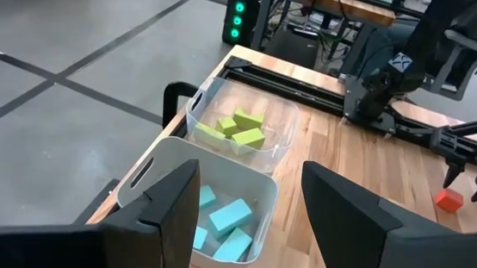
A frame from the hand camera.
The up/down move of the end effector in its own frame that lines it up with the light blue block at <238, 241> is 9 inches down.
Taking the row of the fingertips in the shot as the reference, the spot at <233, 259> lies below it.
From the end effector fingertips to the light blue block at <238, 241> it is 12 inches.
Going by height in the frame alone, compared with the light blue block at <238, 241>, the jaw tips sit higher.
